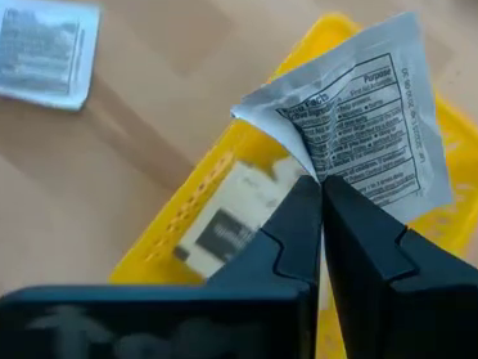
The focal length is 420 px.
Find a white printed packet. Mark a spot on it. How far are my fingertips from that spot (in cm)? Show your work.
Where the fingertips would meet: pixel (330, 198), depth ≈ 10.9 cm
White printed packet: pixel (32, 70), depth ≈ 20.7 cm
Forward = object depth − fingertip depth = 20.7 − 10.9 = 9.8 cm
Right of the fingertips ≈ -13.8 cm
Down from the fingertips ≈ -4.7 cm
Straight-line distance = √(forward² + right² + down²) = √(9.8² + (-13.8)² + (-4.7)²) = 17.6 cm
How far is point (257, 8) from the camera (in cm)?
24.4
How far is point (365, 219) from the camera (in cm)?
8.1
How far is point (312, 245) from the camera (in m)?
0.070
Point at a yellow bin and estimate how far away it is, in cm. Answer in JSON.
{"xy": [476, 157], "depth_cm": 20.5}
